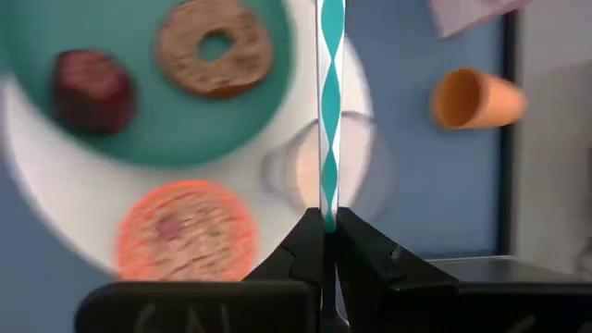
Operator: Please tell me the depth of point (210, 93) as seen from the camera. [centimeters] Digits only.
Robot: 29.7
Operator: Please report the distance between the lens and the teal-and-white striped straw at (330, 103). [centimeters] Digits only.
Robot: 8.6
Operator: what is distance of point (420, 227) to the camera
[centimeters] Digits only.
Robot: 41.7
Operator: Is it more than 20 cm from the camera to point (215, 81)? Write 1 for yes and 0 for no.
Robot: 1
